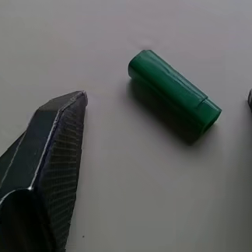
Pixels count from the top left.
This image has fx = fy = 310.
Q: How far back from the lens is the cap at column 173, row 92, in cm? Return JSON.
A: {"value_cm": 9.3}
Q: Longest side of the cap at column 173, row 92 — how long, in cm? Return JSON.
A: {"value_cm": 3.2}
